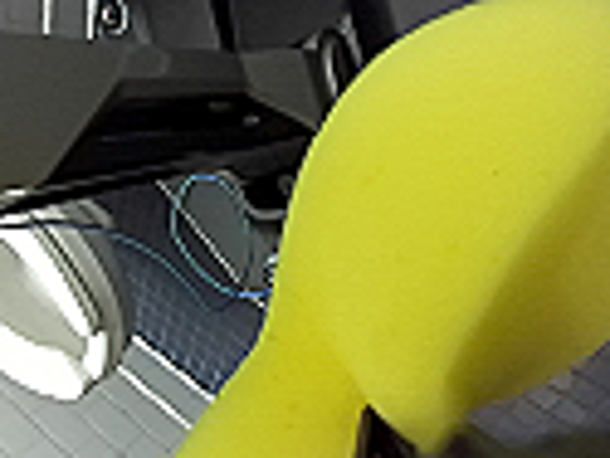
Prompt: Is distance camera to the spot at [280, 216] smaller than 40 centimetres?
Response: No

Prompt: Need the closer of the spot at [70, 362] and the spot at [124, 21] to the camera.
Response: spot at [124, 21]

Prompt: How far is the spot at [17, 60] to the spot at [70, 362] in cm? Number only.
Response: 69

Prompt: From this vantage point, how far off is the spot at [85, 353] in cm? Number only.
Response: 76

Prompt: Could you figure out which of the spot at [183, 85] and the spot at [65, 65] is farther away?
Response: spot at [183, 85]

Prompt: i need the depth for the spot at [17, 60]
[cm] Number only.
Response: 21

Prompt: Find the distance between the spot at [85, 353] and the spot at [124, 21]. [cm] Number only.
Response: 55

